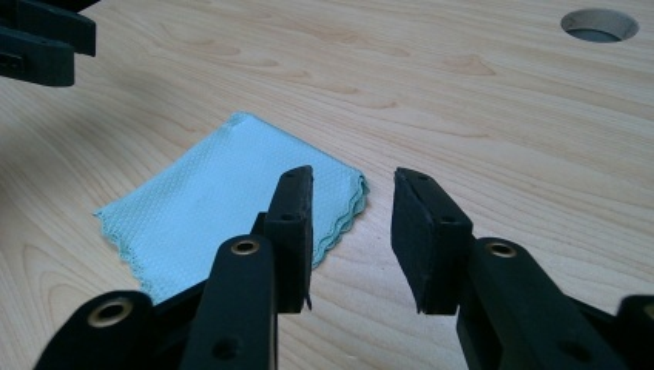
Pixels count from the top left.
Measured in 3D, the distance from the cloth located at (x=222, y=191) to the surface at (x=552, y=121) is 212 millimetres.
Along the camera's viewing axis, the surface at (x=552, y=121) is 208 millimetres out.
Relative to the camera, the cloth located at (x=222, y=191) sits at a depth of 213 millimetres.
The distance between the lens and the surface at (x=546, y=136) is 202 millimetres.
